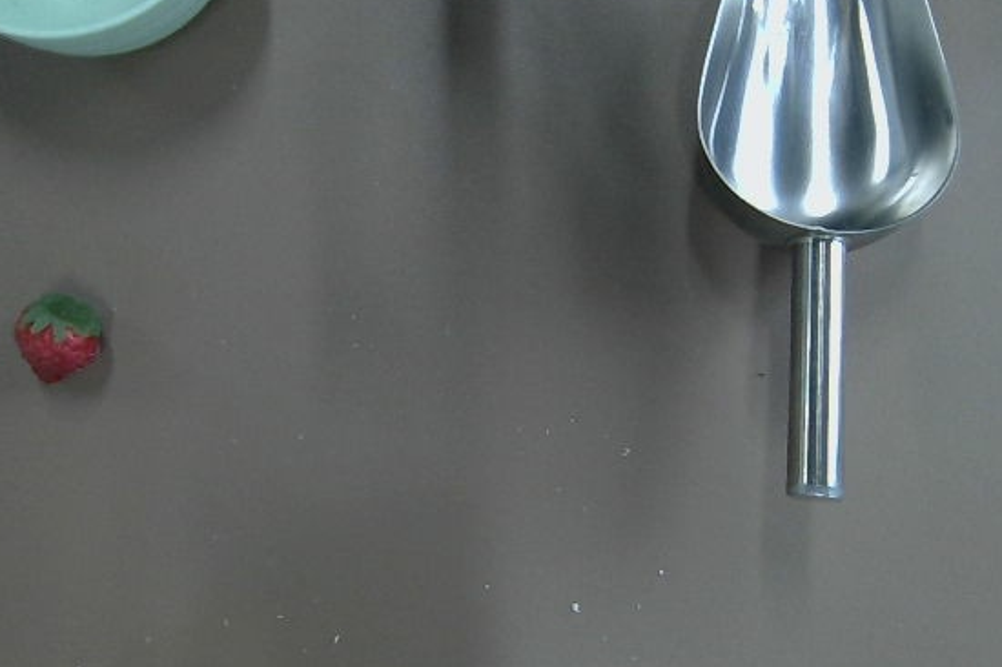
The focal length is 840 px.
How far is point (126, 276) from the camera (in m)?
0.36
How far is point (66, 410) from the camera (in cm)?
35.4
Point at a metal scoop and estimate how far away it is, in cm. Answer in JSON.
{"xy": [826, 101], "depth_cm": 33.7}
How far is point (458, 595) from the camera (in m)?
0.34
